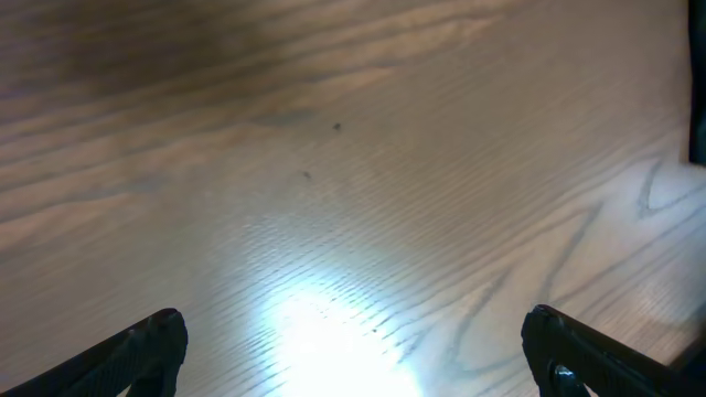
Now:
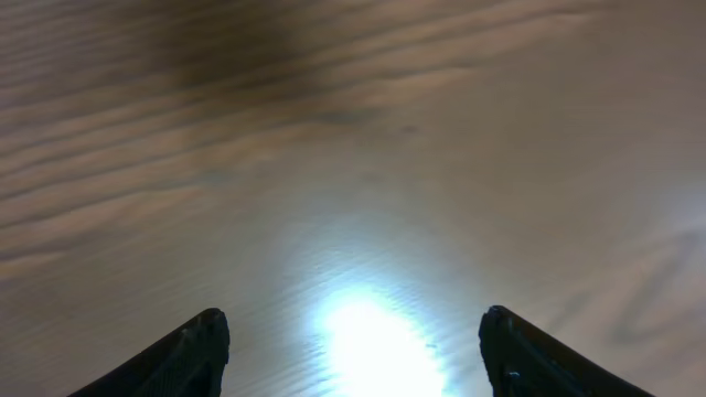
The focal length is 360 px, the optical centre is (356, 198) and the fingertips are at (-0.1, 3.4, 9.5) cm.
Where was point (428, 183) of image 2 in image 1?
[357, 177]
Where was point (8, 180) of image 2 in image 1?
out of view
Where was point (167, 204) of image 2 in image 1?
[95, 214]
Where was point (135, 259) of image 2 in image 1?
[63, 274]
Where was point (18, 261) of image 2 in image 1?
out of view
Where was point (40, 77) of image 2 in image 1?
out of view
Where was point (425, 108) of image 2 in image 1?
[350, 106]
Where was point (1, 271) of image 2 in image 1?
out of view
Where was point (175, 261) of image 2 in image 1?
[107, 273]
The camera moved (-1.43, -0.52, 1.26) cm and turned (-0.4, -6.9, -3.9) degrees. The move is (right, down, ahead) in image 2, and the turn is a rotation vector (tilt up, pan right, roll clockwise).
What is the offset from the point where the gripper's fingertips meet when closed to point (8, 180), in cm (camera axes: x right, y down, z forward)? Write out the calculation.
Match in image 1: out of view, so can't triangulate
Estimated depth ≈ 19.2 cm
Right of the camera ≈ -18.8 cm
Down from the camera ≈ -1.0 cm
From the fingertips = (right, down, depth) - fingertips = (-18.8, -1.0, 19.2) - (-0.1, 3.4, 9.5) = (-18.7, -4.4, 9.7) cm
Between the fingers? no
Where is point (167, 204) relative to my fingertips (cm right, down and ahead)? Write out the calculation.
Match in image 1: (95, 214)
Lens distortion: small, but the parallax is too slight for a reliable depth
Estimated depth ≈ 20.7 cm
Right of the camera = (x - centre x) * depth / focal length = (167 - 356) * 20.7 / 360 = -10.9 cm
Down from the camera = (y - centre y) * depth / focal length = (204 - 198) * 20.7 / 360 = 0.3 cm
From the fingertips = (right, down, depth) - fingertips = (-10.9, 0.3, 20.7) - (-0.1, 3.4, 9.5) = (-10.8, -3.1, 11.2) cm
Between the fingers? no
